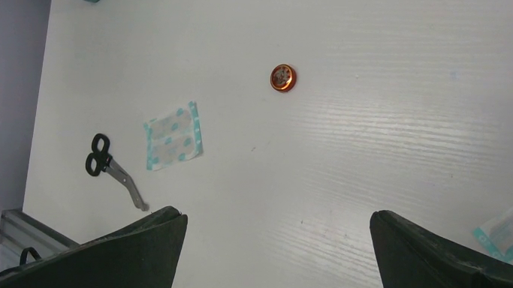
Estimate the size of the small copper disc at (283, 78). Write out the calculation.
Real size ≈ 2.6 cm
Edge pixels: (283, 64), (283, 91)
Size in pixels = 91 − 64 = 27 px
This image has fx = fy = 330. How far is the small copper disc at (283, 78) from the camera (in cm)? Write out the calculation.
Distance = focal length × real size / size in pixels = 330 × 2.6 / 27 = 31.8 cm
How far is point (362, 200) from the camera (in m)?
0.279
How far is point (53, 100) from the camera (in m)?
0.524
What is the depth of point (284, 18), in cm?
32.0
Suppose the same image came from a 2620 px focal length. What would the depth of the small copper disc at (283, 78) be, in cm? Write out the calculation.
Distance = focal length × real size / size in pixels = 2620 × 2.6 / 27 = 252.3 cm
